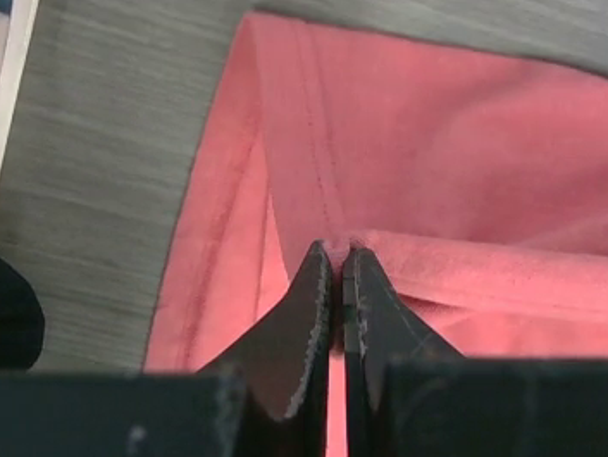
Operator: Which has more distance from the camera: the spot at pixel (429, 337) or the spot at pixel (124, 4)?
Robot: the spot at pixel (124, 4)
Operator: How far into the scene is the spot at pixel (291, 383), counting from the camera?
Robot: 3.1 inches
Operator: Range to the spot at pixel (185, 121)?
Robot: 9.9 inches
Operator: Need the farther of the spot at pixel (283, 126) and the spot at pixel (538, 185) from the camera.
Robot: the spot at pixel (538, 185)
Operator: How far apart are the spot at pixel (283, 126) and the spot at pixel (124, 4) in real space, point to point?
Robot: 2.9 inches
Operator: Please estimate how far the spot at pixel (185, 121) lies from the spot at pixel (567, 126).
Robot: 5.6 inches
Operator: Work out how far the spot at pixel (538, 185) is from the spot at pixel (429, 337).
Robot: 6.9 inches
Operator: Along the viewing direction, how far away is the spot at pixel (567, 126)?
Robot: 9.7 inches
